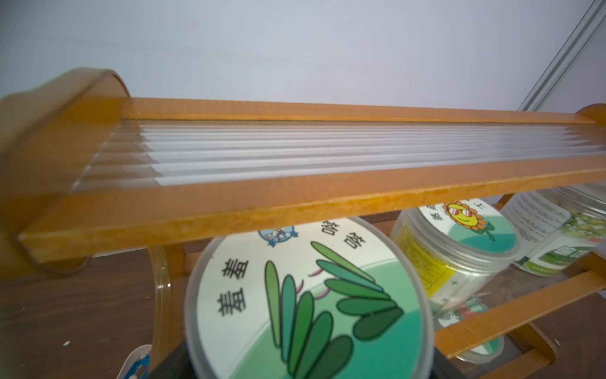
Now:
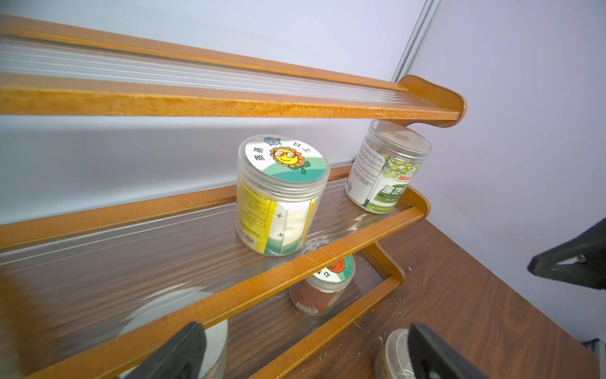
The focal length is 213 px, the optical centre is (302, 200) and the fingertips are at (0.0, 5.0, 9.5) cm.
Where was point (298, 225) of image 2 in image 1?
[467, 294]
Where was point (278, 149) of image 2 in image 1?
[450, 204]
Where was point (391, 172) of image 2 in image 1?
[578, 231]
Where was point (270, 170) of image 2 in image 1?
[455, 234]
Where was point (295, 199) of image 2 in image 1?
[480, 270]
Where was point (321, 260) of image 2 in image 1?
[483, 333]
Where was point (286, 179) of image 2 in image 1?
[476, 248]
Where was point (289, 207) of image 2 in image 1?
[471, 277]
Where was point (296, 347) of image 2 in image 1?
out of view
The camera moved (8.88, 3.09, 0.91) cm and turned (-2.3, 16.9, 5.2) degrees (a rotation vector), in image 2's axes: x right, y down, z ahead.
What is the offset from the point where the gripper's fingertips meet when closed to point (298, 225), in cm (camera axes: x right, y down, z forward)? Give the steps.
In image 1: (467, 294)
Lens distortion: small
Corrected for the turn = (467, 294) rotated by (2.3, -16.9, -5.2) degrees = (388, 260)
Shift in x = 388 - 298 = 90 px
Pixels from centre = 388 - 302 = 86 px
Depth = (focal length × move right - pixels from centre × move ahead) / shift = (213 × 8.88 - 86 × 0.91) / 90 = (1891.44 - 78.26) / 90 = 1813.18 / 90 = 20.1 cm
Right of the camera = (x - centre x) × depth / focal length = (298 - 302) × 20.1 / 213 = -0.4 cm
Down from the camera = (y - centre y) × depth / focal length = (225 - 200) × 20.1 / 213 = 2.4 cm
Offset = (right, down, depth) - fingertips = (-0.4, 2.4, 20.1) - (0.0, 5.0, 9.5) = (-0.4, -2.6, 10.6) cm
Is that point where the fingertips would close? no
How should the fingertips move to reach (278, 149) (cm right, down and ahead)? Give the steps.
In image 1: (450, 204)
Lens distortion: small
Corrected for the turn = (450, 204) rotated by (2.3, -16.9, -5.2) degrees = (370, 186)
Shift in x = 370 - 278 = 92 px
Pixels from centre = 370 - 302 = 68 px
Depth = (focal length × move right - pixels from centre × move ahead) / shift = (213 × 8.88 - 68 × 0.91) / 92 = (1891.44 - 61.88) / 92 = 1829.56 / 92 = 19.9 cm
Right of the camera ≈ -2.2 cm
Down from the camera ≈ -4.5 cm
Offset = (right, down, depth) - fingertips = (-2.2, -4.5, 19.9) - (0.0, 5.0, 9.5) = (-2.2, -9.5, 10.4) cm
Is that point where the fingertips would close? no
